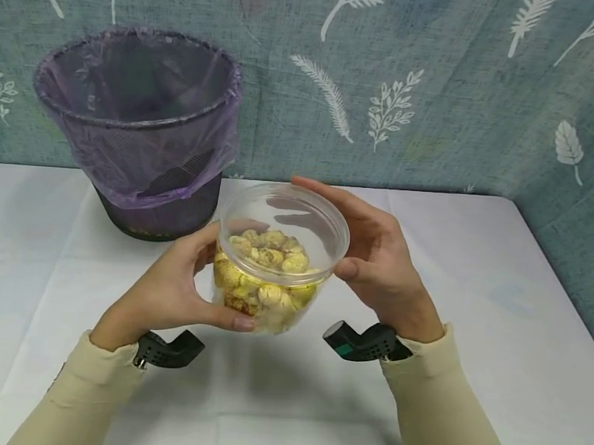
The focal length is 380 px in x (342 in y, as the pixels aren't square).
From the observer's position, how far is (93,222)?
1.878 feet

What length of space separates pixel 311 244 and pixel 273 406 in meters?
0.242

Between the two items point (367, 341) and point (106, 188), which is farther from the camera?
point (106, 188)

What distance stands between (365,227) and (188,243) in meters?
0.155

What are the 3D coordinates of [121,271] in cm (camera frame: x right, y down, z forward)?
(-25.8, 8.1, 52.5)

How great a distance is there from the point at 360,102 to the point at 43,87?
45.0cm

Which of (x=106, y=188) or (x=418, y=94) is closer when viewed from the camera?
(x=106, y=188)

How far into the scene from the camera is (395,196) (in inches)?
28.81

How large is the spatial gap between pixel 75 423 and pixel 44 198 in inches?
17.31

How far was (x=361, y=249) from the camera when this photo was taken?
34.7 cm

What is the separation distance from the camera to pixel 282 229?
1.208ft

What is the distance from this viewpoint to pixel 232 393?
0.454 m

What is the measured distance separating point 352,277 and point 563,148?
1.852ft

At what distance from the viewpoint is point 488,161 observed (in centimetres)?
72.4

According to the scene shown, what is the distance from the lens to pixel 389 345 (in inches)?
14.00

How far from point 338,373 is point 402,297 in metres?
0.233

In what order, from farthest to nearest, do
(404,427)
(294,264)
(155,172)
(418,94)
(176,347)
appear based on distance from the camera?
(418,94), (155,172), (404,427), (176,347), (294,264)

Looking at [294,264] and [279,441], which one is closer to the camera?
[294,264]

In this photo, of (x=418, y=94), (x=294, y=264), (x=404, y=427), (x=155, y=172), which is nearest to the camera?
(x=294, y=264)

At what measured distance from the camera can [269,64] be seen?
1.826ft

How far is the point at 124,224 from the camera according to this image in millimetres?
546

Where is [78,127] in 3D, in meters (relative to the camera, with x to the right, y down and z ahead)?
(-0.222, -0.108, 0.354)

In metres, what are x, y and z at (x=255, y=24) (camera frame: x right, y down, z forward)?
(-0.058, -0.307, 0.516)
